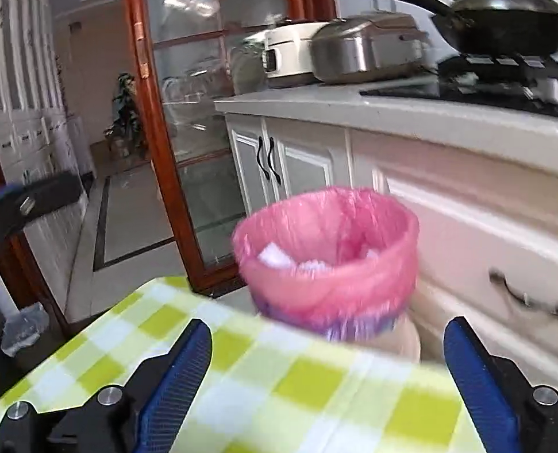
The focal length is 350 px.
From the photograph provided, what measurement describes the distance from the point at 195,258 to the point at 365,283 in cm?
126.3

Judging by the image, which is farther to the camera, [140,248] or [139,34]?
[140,248]

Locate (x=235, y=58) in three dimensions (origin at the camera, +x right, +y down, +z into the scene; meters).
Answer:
(-0.199, -0.705, 1.379)

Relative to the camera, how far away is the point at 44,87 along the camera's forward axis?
2348 millimetres

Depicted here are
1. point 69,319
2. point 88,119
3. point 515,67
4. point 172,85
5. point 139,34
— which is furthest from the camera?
point 88,119

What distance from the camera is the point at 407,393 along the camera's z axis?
0.905 ft

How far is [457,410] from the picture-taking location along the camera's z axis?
0.244m

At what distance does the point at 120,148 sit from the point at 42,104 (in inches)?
115.28

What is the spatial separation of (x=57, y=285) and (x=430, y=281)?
186.7 cm

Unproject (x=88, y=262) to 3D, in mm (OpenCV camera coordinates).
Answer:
(-1296, 233, 2148)

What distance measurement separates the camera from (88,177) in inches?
169.90

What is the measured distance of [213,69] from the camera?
1.354m

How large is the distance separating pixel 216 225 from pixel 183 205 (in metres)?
0.211

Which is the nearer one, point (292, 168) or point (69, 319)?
point (292, 168)

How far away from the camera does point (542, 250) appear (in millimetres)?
321

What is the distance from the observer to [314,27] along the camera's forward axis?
1.073 metres

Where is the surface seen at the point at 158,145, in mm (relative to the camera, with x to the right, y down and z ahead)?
(-472, -312, 1303)

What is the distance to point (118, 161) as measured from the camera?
5028 millimetres

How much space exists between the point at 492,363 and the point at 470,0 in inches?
24.55

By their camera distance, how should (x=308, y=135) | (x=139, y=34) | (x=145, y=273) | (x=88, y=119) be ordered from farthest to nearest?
(x=88, y=119) > (x=145, y=273) > (x=139, y=34) > (x=308, y=135)

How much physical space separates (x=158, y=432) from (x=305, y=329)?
32.6cm

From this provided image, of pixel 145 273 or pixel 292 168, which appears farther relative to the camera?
pixel 145 273

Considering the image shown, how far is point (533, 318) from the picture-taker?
35.2 cm
